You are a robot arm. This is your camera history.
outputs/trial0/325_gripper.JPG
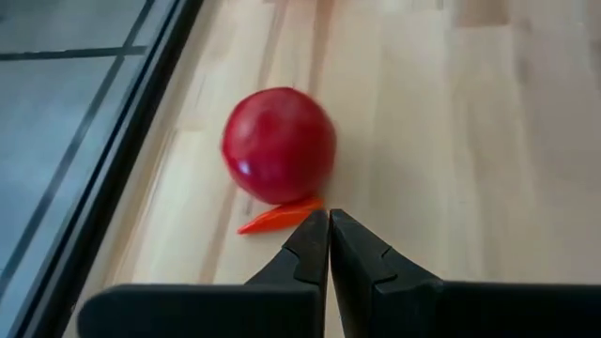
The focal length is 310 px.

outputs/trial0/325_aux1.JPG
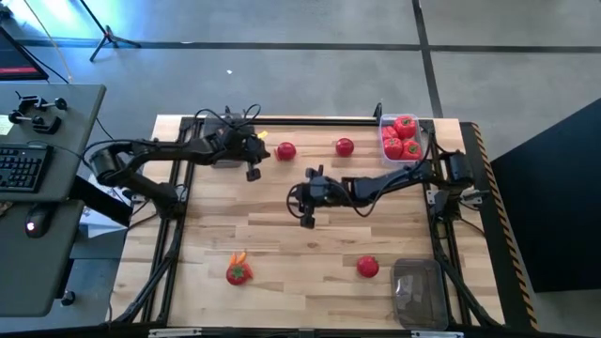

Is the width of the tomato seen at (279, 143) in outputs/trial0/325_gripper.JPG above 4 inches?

No

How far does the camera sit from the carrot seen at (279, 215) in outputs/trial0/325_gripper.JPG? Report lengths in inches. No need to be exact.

Approx. 7 inches

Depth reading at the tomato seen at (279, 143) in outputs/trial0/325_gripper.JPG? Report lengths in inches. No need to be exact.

Approx. 6 inches

